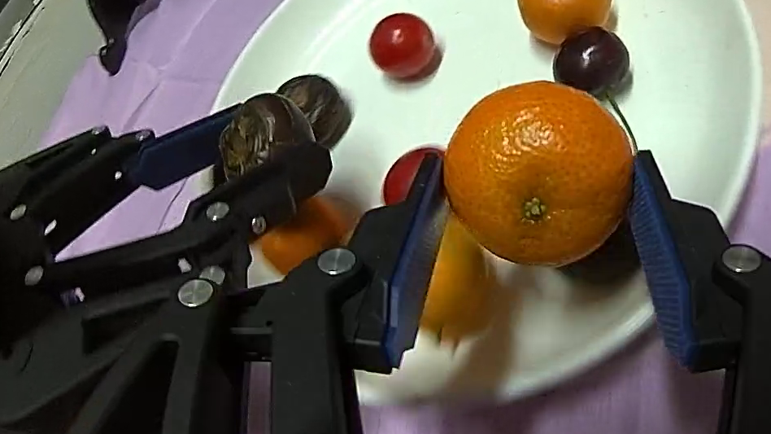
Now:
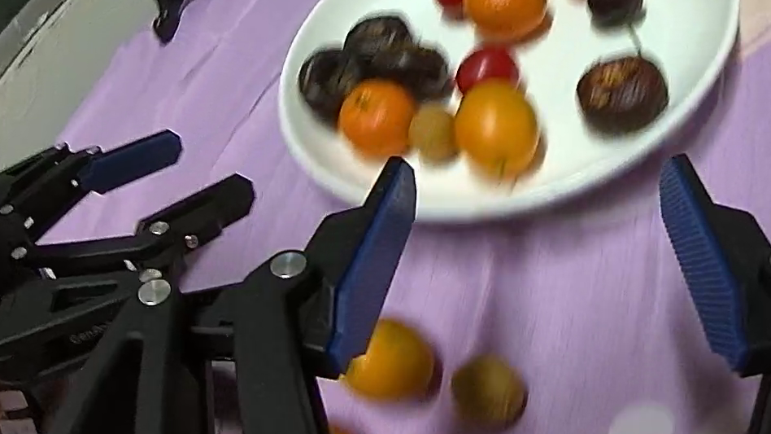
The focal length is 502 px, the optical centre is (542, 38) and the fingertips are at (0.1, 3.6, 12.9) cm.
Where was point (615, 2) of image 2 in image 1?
[591, 74]
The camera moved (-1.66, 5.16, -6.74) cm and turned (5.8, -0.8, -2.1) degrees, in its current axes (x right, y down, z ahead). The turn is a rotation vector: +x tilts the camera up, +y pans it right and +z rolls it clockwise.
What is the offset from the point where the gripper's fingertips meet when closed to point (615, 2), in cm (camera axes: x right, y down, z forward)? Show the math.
In image 1: (591, 74)
Lens distortion: small
With the camera's turn undone = (591, 74) rotated by (-5.8, 0.8, 2.1) degrees = (596, 128)
Shift in y = 128 - 2 = 126 px
Pixels from centre = 128 - 38 = 90 px
Depth = (focal length · move down - pixels from centre · move ahead) / shift = (502 · 5.16 - 90 · (-6.74)) / 126 = (2590.32 - (-606.6)) / 126 = 3196.92 / 126 = 25.4 cm
Right of the camera = (x - centre x) · depth / focal length = (615 - 542) · 25.4 / 502 = 3.7 cm
Down from the camera = (y - centre y) · depth / focal length = (2 - 38) · 25.4 / 502 = -1.8 cm
From the fingertips = (right, down, depth) - fingertips = (3.7, -1.8, 25.4) - (0.1, 3.6, 12.9) = (3.6, -5.4, 12.5) cm
Between the fingers? no
